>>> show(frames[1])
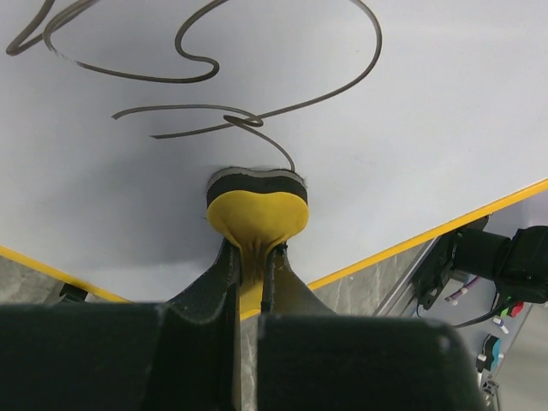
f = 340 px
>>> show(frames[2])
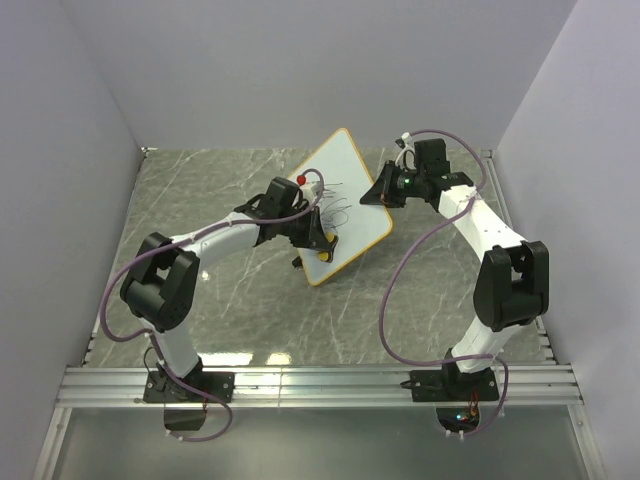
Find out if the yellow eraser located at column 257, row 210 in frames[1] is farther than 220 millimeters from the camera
No
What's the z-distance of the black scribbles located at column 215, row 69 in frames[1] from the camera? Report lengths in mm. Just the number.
101
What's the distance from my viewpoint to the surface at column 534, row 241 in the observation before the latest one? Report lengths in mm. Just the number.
390
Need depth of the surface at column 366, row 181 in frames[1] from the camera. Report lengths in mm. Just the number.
134
